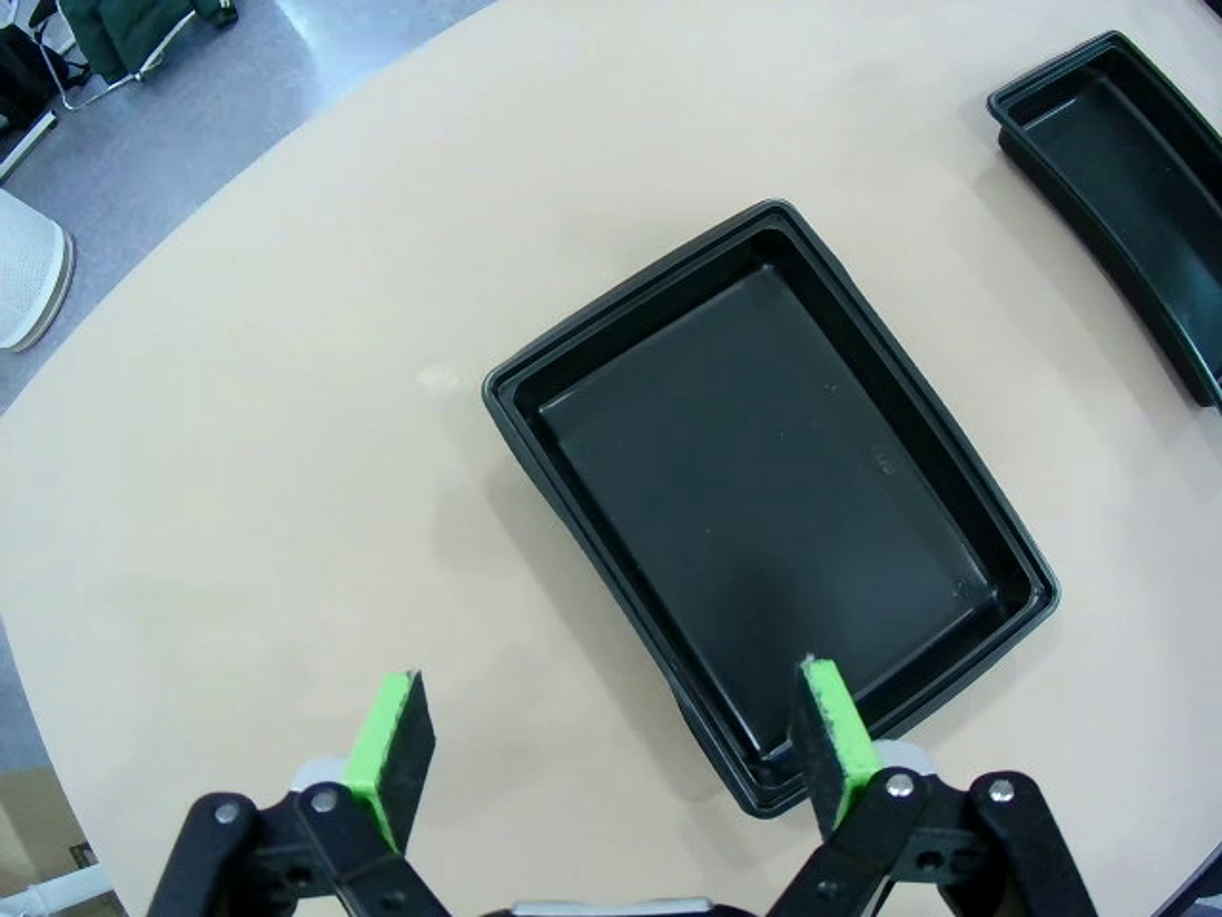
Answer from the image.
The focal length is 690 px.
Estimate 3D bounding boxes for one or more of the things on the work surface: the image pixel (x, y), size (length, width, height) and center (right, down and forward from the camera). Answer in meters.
1. black plastic tray: [753, 467]; [0.186, 0.137, 0.029]; [0.060, 0.014, 0.243] m

